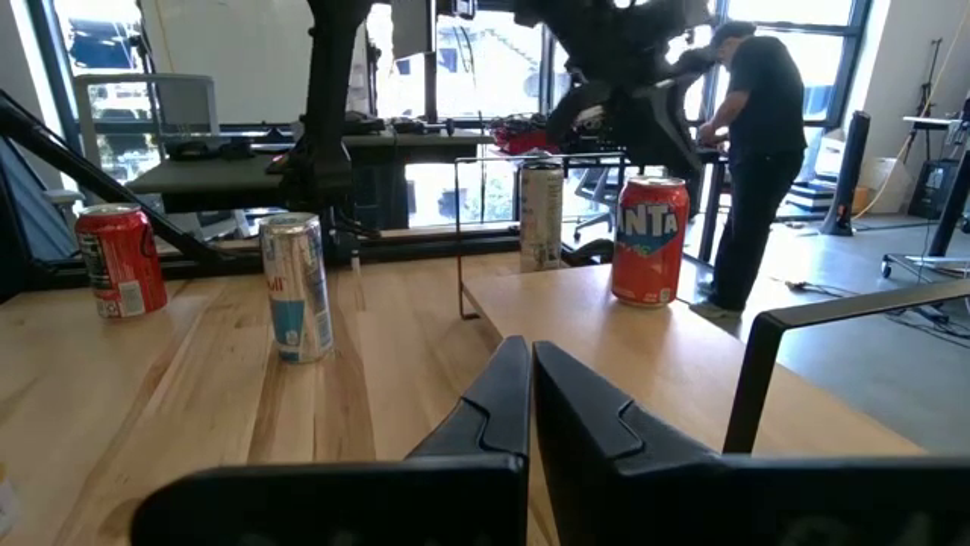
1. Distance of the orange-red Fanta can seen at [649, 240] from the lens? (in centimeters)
46.7 centimeters
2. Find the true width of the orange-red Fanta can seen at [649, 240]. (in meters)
0.063 meters
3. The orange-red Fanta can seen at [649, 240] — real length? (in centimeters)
12.4 centimeters
